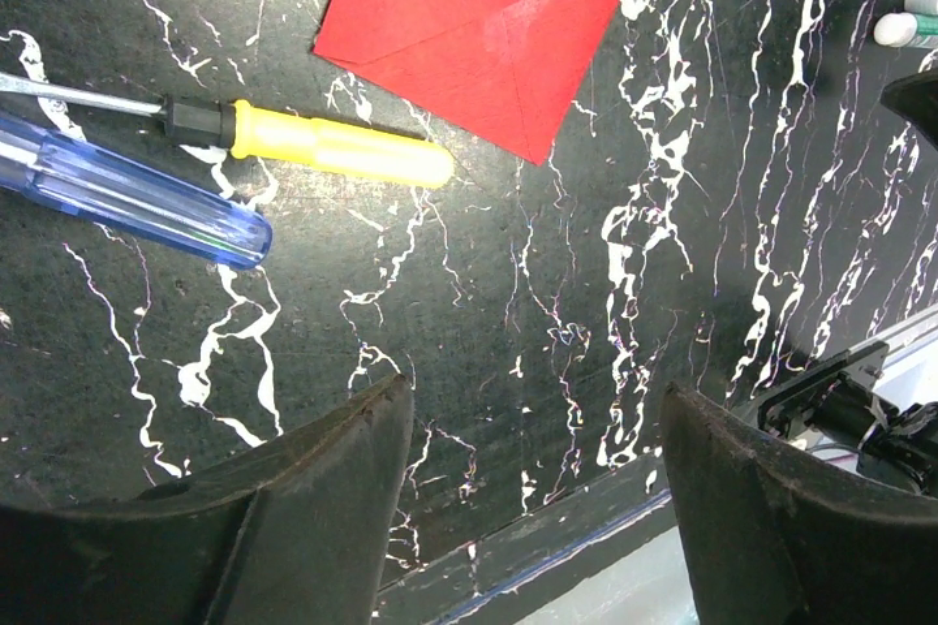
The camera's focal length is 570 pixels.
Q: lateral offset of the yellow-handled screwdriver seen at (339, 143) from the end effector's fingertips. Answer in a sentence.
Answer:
The side offset from the fingertips to the yellow-handled screwdriver seen at (339, 143) works out to 7cm to the left.
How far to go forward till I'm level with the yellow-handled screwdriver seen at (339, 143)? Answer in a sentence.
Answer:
The forward distance from the fingertips along the tool axis to the yellow-handled screwdriver seen at (339, 143) is 9cm.
